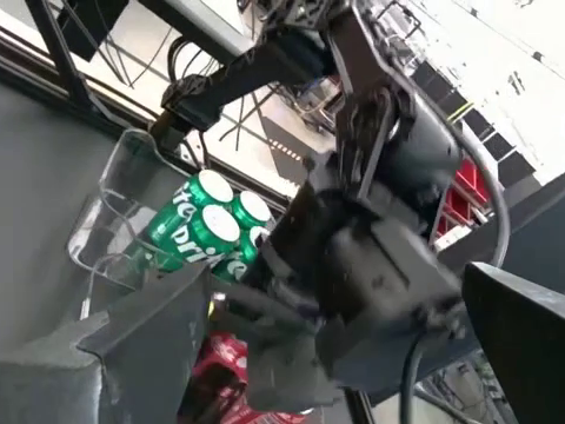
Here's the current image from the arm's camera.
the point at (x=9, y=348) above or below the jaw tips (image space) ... below
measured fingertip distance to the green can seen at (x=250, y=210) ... 425 millimetres
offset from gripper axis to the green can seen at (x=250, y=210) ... 83 millimetres left / 126 millimetres down
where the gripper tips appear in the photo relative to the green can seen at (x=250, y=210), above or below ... below
